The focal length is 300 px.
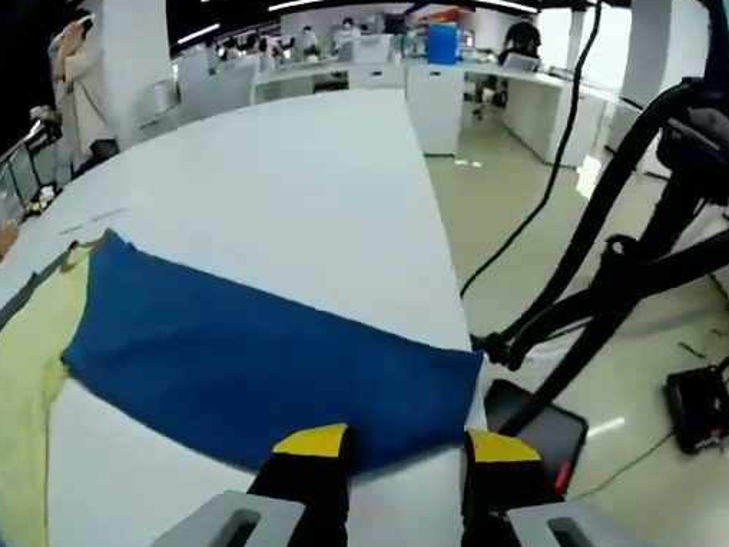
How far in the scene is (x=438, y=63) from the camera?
77.04 inches

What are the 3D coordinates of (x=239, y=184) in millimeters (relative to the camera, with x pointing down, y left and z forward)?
(-113, 159, 350)

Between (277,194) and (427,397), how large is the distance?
26.1cm

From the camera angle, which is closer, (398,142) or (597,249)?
(398,142)

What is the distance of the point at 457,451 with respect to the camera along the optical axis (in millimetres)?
114

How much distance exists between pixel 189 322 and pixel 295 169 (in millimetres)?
238

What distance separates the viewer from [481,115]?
314.5 centimetres

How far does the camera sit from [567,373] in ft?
1.055

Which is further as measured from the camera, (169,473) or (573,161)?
(573,161)

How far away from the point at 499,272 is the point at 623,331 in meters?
0.652

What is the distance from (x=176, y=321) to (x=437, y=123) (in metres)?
2.305

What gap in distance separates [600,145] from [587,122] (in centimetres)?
106.5

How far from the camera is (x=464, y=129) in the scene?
2.783 metres

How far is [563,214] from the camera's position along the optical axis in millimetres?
1586

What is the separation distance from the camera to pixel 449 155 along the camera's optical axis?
222.9 centimetres

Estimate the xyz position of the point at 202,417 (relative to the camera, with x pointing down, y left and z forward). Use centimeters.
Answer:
(7.6, 9.1, 13.6)

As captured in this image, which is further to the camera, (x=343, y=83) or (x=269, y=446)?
(x=343, y=83)

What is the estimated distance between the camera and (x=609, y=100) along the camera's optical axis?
1.735 m

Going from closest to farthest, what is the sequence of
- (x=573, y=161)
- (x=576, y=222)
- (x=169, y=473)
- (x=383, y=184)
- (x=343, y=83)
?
(x=169, y=473) → (x=383, y=184) → (x=576, y=222) → (x=573, y=161) → (x=343, y=83)

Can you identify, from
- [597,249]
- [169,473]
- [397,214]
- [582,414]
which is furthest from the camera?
[597,249]

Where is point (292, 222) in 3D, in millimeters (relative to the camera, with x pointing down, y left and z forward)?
(-45, 64, 265)

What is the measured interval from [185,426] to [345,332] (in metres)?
0.110

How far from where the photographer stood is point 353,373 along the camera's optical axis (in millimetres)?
149
